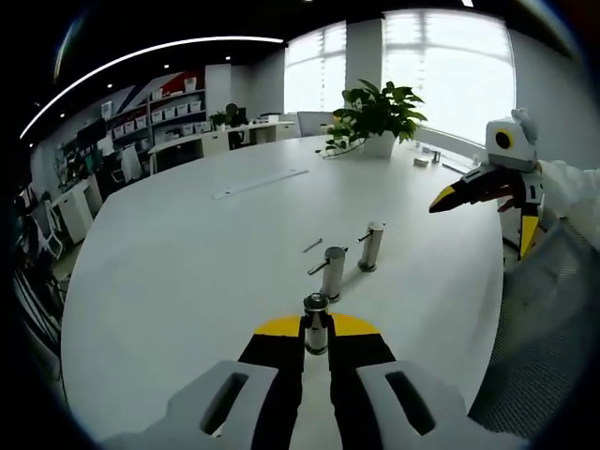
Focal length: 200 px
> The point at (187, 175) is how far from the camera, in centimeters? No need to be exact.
about 62 cm
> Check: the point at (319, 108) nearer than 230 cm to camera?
no
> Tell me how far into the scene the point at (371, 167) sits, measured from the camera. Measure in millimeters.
about 661 mm
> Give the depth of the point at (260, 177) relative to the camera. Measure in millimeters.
about 550 mm
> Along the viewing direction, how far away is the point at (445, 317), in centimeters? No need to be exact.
about 18 cm
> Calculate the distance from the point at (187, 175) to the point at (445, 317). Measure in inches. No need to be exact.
about 33 in
